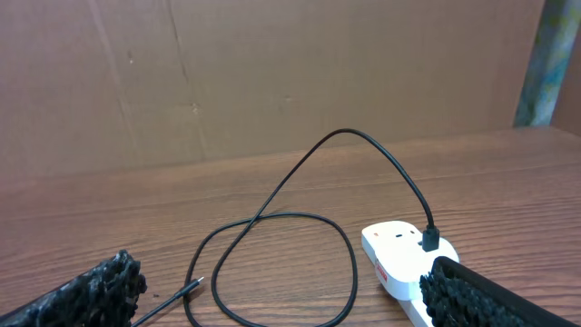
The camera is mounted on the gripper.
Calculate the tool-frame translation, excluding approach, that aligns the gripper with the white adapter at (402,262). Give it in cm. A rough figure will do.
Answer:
right 10 / down 12
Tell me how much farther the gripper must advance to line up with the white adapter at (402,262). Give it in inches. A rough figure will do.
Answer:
5
